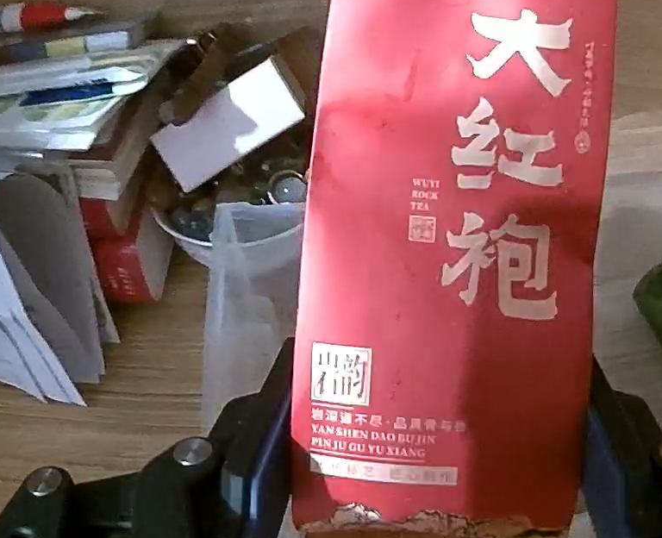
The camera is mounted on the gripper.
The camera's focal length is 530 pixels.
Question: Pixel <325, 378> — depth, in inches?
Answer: 3.6in.

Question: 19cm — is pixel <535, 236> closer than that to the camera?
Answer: Yep.

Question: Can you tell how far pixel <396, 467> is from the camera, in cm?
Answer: 8.9cm.

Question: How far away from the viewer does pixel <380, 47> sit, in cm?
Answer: 8.8cm.

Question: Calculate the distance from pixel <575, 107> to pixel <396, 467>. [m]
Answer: 0.071m.

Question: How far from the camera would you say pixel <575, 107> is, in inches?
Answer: 3.3in.

